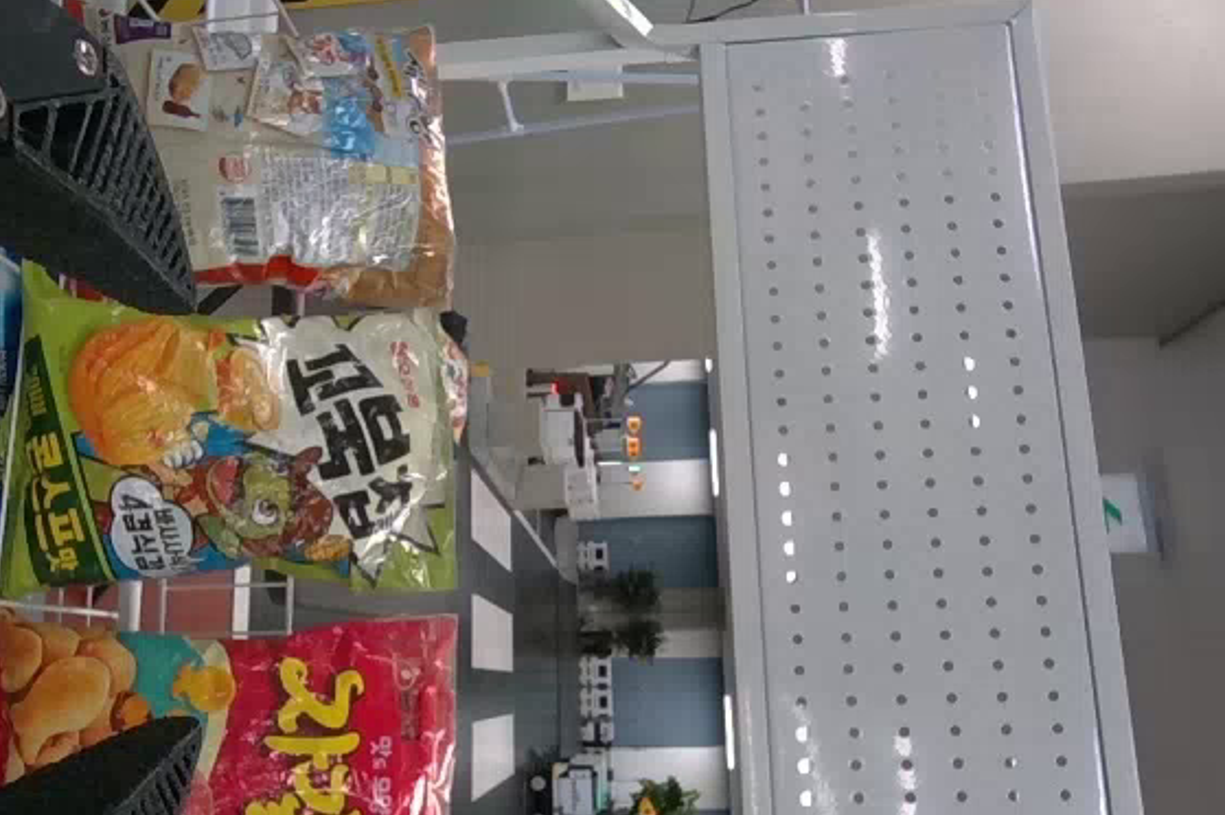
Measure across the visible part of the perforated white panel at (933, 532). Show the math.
Actual size ≈ 19.1 cm
Edge pixels: (726, 546), (1102, 521)
Apparent size = √((1102 − 726)² + (546 − 521)²) = 377 px
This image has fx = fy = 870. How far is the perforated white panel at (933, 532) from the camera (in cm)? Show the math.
Depth = focal length × actual size ÷ apparent size = 870 × 19.1 ÷ 377 = 44.1 cm
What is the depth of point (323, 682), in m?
0.42
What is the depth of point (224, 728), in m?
0.40
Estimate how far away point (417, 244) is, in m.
0.50
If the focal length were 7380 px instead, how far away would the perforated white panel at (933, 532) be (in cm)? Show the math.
Depth = focal length × actual size ÷ apparent size = 7380 × 19.1 ÷ 377 = 373.9 cm
